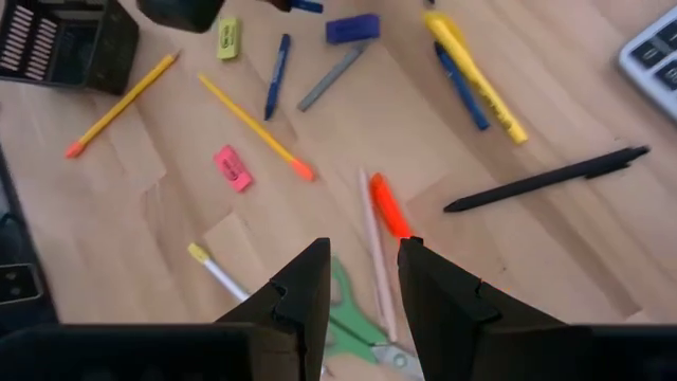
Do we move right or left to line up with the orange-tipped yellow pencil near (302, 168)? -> left
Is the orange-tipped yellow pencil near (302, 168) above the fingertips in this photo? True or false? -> true
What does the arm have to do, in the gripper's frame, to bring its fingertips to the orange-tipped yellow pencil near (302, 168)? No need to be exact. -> 4 cm to the left; 3 cm down; 21 cm forward
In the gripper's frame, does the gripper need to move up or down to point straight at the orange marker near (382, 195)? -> down
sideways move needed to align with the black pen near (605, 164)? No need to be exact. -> 18 cm to the right
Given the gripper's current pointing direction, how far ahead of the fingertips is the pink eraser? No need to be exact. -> 23 cm
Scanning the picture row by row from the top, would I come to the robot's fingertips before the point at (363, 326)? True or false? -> true
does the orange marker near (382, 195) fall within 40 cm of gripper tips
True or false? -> true
